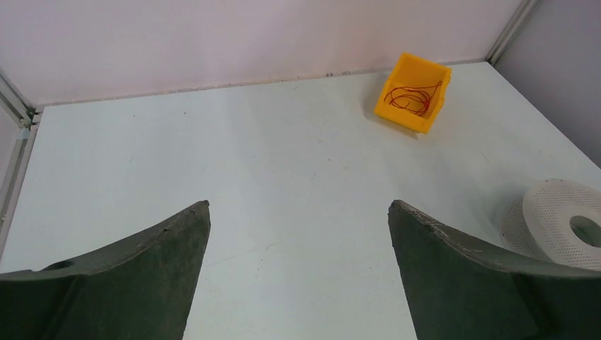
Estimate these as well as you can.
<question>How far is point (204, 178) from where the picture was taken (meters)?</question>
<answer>0.543</answer>
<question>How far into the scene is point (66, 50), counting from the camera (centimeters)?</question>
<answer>55.7</answer>
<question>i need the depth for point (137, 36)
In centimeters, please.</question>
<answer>57.4</answer>
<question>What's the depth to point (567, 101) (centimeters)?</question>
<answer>74.9</answer>
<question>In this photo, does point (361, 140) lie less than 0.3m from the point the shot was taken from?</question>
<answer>no</answer>
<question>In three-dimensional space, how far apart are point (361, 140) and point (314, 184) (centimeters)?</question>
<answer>15.5</answer>
